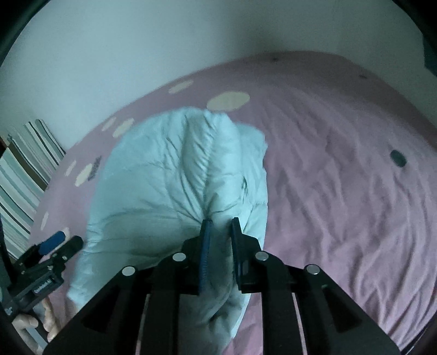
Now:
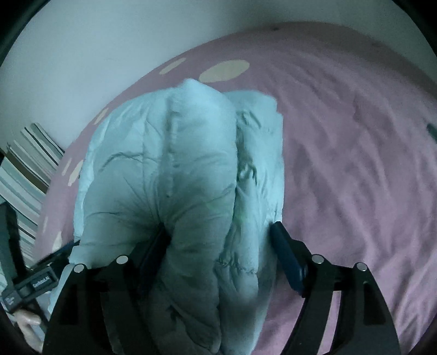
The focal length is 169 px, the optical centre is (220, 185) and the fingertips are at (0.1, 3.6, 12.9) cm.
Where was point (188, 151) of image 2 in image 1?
[219, 168]
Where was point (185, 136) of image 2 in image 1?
[217, 156]
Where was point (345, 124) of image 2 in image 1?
[317, 154]
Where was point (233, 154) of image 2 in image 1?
[241, 173]
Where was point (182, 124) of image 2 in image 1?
[215, 147]
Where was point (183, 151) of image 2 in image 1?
[214, 167]
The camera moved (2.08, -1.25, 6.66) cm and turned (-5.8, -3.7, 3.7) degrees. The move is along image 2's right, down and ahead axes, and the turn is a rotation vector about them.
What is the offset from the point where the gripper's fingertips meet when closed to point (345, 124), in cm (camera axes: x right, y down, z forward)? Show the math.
In image 1: (317, 154)
Lens distortion: too large to triangulate
Estimated depth: about 12.8 cm
Right of the camera: about 12.8 cm
Down from the camera: about -6.3 cm
From the fingertips = (right, down, depth) - fingertips = (12.8, -6.3, 12.8) - (0.1, 3.6, 12.9) = (12.7, -9.9, -0.1) cm
If I closed now, would that point be between the fingertips? no
